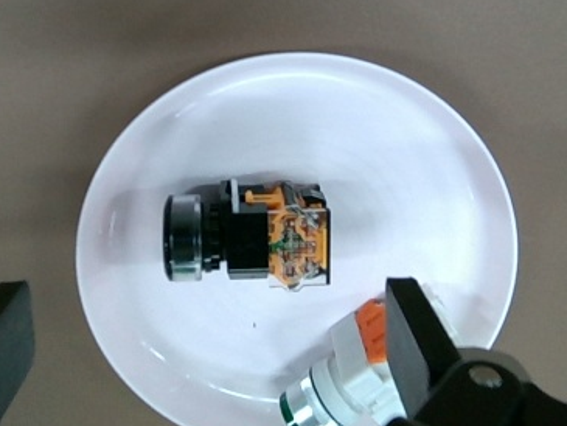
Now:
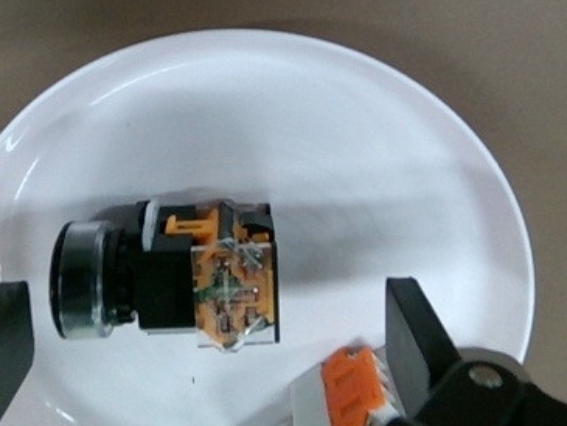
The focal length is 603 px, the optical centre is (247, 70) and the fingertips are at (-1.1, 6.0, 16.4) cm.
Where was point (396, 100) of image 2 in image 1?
[416, 106]
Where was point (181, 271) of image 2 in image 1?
[260, 228]
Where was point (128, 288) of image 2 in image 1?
[219, 241]
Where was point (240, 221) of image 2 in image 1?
[299, 195]
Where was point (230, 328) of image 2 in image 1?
[294, 273]
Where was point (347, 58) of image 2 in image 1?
[379, 73]
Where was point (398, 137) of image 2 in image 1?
[417, 136]
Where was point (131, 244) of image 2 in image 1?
[222, 209]
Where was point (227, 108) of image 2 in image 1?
[289, 110]
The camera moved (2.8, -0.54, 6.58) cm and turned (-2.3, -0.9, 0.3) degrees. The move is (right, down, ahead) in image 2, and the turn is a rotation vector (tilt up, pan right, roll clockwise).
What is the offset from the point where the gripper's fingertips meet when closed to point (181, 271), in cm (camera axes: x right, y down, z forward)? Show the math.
Same point in image 1: (260, 228)
Lens distortion: small
With the camera's turn undone = (260, 228) rotated by (2.3, 0.9, -0.3) degrees = (270, 202)
Disparity in x = 270 - 181 = 89 px
Pixels from centre = 270 - 247 = 23 px
Depth = (focal length × move right - pixels from centre × move ahead) / disparity = (603 × 2.8 - 23 × 6.58) / 89 = (1688.4 - 151.34) / 89 = 1537.06 / 89 = 17.3 cm
Right of the camera = (x - centre x) × depth / focal length = (181 - 247) × 17.3 / 603 = -1.9 cm
Down from the camera = (y - centre y) × depth / focal length = (271 - 70) × 17.3 / 603 = 5.8 cm
Offset = (right, down, depth) - fingertips = (-1.9, 5.8, 17.3) - (-1.1, 6.0, 16.4) = (-0.8, -0.2, 0.9) cm
Is that point where the fingertips would close? maybe
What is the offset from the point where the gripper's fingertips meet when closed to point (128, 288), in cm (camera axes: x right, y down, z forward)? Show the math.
Same point in image 1: (219, 241)
Lens distortion: small
With the camera's turn undone = (219, 241) rotated by (2.3, 0.9, -0.3) degrees = (230, 215)
Disparity in x = 230 - 128 = 102 px
Pixels from centre = 230 - 247 = -17 px
Depth = (focal length × move right - pixels from centre × move ahead) / disparity = (603 × 2.8 - (-17) × 6.58) / 102 = (1688.4 - (-111.86)) / 102 = 1800.26 / 102 = 17.6 cm
Right of the camera = (x - centre x) × depth / focal length = (128 - 247) × 17.6 / 603 = -3.5 cm
Down from the camera = (y - centre y) × depth / focal length = (288 - 70) × 17.6 / 603 = 6.4 cm
Offset = (right, down, depth) - fingertips = (-3.5, 6.4, 17.6) - (-1.1, 6.0, 16.4) = (-2.4, 0.4, 1.2) cm
Is that point where the fingertips would close? maybe
